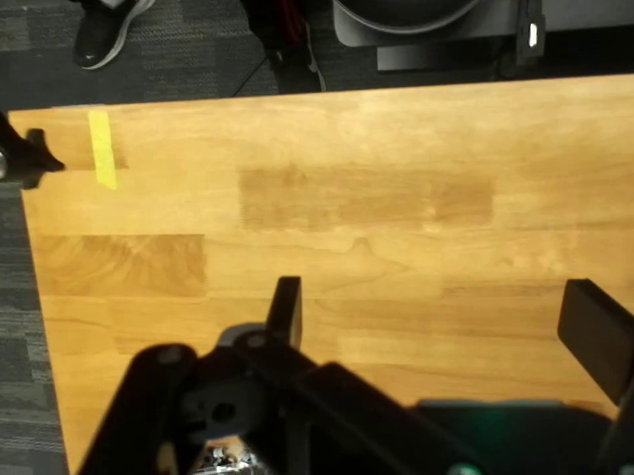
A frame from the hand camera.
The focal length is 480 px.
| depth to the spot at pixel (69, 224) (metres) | 0.607 |
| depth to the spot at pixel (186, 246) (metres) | 0.575 |
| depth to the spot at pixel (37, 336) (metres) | 1.636 |
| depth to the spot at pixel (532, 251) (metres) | 0.489 |
